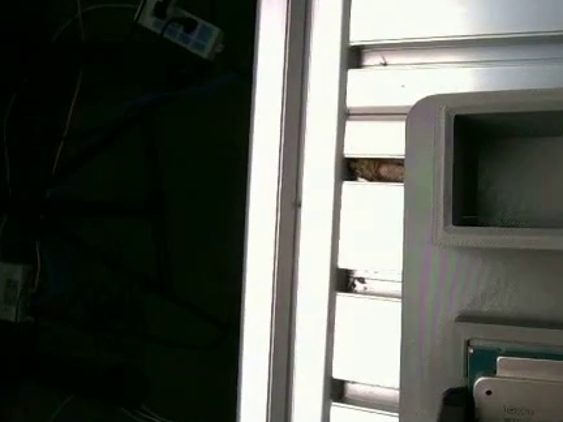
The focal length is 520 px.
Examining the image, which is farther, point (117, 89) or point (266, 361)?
point (117, 89)

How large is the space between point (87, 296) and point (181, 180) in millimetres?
343

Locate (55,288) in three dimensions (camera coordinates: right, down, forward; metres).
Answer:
(-0.501, 0.173, 1.196)

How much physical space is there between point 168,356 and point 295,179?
965mm

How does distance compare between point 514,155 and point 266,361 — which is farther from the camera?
point 266,361

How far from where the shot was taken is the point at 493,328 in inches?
5.62

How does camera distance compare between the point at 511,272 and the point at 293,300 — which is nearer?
the point at 511,272

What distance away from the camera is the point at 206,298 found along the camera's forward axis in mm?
1030

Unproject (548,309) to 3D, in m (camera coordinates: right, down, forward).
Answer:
(0.076, 0.028, 0.141)

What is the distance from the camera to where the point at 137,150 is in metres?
1.109

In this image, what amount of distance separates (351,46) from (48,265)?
117.7cm

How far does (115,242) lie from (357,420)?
1030 millimetres

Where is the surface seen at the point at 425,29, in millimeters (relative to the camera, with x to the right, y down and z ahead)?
(47, -59, 165)

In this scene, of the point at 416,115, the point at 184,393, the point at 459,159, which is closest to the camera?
the point at 459,159

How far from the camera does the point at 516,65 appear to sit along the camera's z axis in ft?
0.504

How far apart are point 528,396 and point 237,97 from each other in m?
0.930

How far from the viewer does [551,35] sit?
0.490 feet

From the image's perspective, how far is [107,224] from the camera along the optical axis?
3.727ft

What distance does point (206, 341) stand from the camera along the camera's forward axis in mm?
1029

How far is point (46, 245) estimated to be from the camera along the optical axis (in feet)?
3.966

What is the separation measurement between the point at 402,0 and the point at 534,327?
0.111m

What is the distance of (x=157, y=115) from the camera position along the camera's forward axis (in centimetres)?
109.0

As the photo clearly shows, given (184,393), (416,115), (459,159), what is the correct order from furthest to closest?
(184,393) > (416,115) > (459,159)
